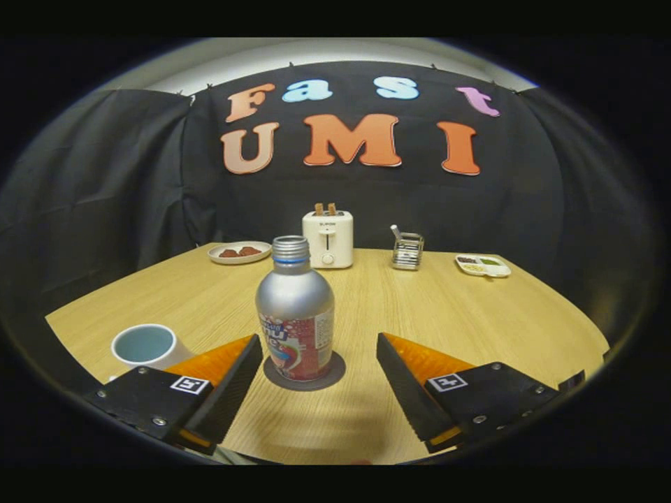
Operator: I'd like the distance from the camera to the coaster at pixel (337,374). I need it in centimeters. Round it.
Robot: 23
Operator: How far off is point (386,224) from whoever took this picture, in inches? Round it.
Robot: 33
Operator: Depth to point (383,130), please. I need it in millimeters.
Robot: 730
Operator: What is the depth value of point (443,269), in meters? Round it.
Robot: 0.59
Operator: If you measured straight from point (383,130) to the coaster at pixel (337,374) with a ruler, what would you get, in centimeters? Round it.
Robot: 88
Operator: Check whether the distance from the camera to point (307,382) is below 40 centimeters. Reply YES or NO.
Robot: YES
